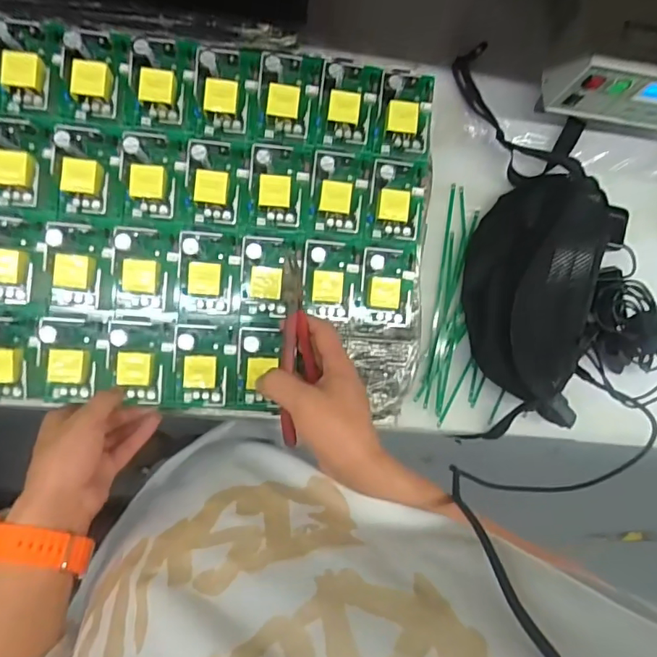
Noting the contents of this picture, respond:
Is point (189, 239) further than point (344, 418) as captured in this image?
Yes

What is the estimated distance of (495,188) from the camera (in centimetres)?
65.5

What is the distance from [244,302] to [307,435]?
171 mm

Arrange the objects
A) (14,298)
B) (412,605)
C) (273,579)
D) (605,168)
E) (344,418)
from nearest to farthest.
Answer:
(412,605) < (273,579) < (344,418) < (14,298) < (605,168)

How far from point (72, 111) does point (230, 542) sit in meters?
0.406

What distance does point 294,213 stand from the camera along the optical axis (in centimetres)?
48.6

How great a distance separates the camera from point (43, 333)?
17.64 inches

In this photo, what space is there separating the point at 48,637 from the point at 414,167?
19.73 inches

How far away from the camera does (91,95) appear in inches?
17.91

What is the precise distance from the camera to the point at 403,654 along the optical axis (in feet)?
0.748

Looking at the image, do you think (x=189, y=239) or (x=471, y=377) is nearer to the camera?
(x=189, y=239)

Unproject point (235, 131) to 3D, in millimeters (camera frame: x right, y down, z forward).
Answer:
(-88, -186, 480)

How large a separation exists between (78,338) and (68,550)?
0.187 metres

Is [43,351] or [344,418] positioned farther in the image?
[43,351]

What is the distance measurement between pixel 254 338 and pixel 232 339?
35mm

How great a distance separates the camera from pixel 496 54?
643 mm

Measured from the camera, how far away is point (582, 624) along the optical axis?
226mm

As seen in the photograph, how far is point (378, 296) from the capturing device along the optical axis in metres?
0.504

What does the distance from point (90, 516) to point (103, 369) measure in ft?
0.418

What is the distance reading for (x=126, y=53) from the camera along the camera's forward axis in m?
0.464

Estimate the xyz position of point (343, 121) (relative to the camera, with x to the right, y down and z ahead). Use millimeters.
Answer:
(14, -199, 490)

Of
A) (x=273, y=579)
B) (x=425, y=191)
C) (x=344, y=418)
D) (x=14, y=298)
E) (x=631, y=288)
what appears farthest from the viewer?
(x=631, y=288)

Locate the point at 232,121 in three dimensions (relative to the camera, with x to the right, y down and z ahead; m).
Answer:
(-0.090, -0.195, 0.478)
